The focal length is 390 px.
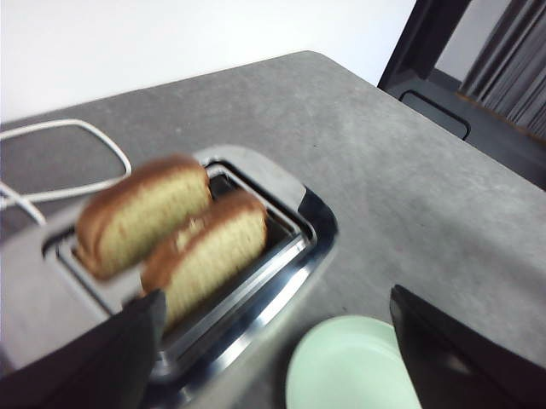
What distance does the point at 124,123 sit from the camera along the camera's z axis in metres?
0.647

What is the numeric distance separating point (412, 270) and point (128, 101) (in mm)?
557

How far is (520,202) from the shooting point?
81.2cm

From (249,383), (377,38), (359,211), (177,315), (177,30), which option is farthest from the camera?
(377,38)

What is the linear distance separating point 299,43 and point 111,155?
2.188ft

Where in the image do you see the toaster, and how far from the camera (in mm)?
(299, 221), 329 mm

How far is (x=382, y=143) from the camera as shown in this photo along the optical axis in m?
0.834

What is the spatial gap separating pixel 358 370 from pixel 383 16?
1265mm

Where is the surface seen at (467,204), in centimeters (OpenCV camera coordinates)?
(36.5, -0.2, 75.4)

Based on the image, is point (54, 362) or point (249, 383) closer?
point (54, 362)

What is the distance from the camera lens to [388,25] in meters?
1.436

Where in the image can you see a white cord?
(75, 123)

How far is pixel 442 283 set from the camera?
585mm

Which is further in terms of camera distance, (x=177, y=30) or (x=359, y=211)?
(x=177, y=30)

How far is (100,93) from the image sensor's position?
2.197 feet

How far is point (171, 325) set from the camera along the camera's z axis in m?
0.242

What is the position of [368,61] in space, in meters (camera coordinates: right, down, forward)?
(0.345, -0.553, 1.499)

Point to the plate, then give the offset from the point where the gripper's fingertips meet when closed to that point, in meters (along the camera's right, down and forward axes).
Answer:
(350, 368), offset (0.080, 0.159, 0.324)

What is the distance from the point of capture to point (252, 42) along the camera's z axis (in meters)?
0.898

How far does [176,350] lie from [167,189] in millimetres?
107
